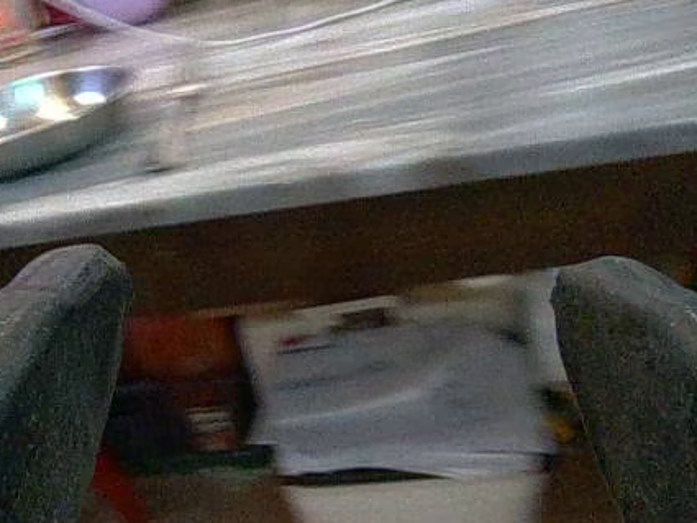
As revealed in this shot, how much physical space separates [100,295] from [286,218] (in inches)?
9.76

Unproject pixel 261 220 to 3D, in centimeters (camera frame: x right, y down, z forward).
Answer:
(-4.4, -2.1, 33.3)

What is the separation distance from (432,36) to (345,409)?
477 millimetres

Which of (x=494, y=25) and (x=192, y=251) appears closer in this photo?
(x=192, y=251)

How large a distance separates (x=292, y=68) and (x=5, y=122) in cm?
21.0

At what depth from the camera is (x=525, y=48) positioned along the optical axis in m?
0.44

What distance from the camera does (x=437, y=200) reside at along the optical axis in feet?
1.08

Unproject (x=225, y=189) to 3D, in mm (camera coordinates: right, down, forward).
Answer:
(-61, -35, 323)

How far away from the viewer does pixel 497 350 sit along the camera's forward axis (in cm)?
87.9

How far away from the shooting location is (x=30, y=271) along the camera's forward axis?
85 mm

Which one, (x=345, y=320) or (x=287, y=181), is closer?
(x=287, y=181)

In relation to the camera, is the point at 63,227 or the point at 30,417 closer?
the point at 30,417

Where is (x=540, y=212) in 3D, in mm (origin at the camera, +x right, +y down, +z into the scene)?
(93, -24, 335)

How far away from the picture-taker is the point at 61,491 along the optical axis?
2.88 inches

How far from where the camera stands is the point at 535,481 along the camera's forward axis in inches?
30.89

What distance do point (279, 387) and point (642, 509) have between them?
80.8 cm

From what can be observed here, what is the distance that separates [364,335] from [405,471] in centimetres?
20.7

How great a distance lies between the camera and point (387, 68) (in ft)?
1.47

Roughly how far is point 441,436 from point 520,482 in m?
0.10

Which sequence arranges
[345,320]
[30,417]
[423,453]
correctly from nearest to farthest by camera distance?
[30,417], [423,453], [345,320]

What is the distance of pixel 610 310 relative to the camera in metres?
0.09

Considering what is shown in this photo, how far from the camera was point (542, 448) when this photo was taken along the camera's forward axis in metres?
0.76

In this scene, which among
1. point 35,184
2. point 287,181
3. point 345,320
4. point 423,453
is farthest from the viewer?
point 345,320
